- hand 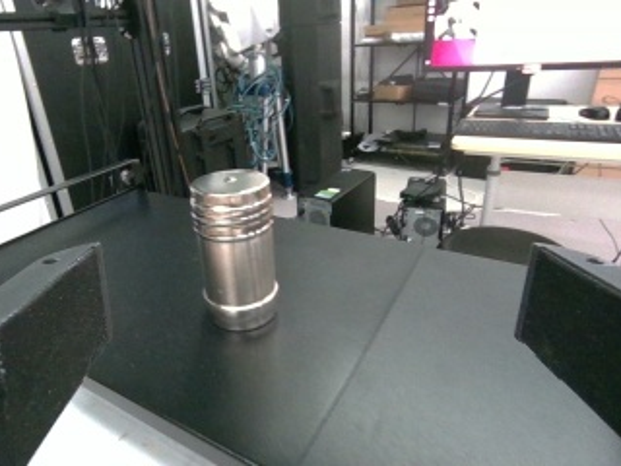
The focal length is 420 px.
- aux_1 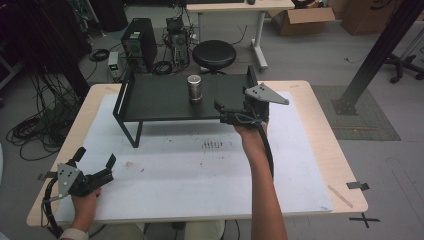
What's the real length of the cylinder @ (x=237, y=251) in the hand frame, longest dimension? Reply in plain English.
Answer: Tip to tip, the cylinder @ (x=237, y=251) in the hand frame measures about 8.7 cm.
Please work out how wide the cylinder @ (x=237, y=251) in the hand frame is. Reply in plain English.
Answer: The real width of the cylinder @ (x=237, y=251) in the hand frame is roughly 3.6 cm.
